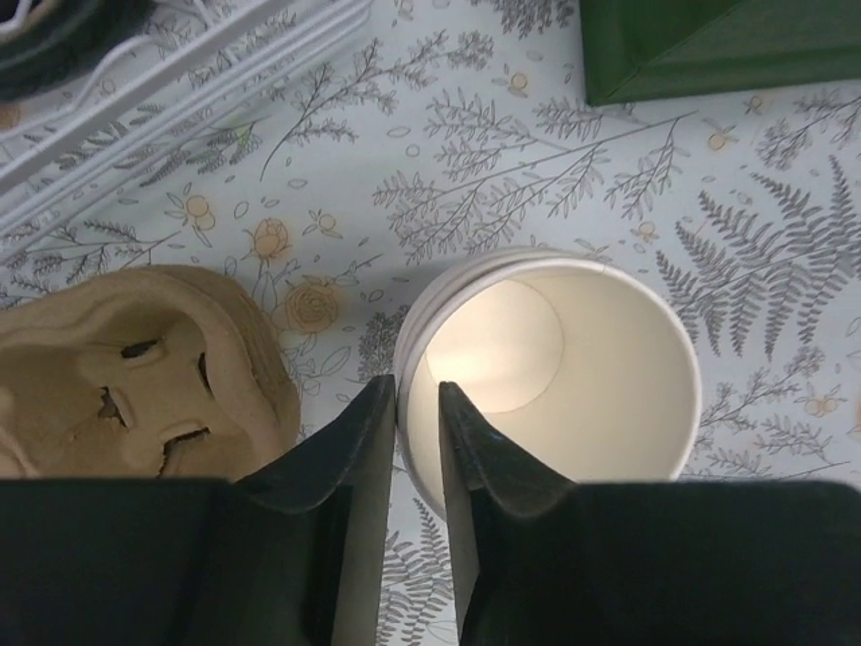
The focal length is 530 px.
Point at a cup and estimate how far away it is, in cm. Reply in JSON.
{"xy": [575, 360], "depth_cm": 21.5}
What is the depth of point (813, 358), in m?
0.292
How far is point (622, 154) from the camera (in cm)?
26.7
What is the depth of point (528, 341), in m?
0.227
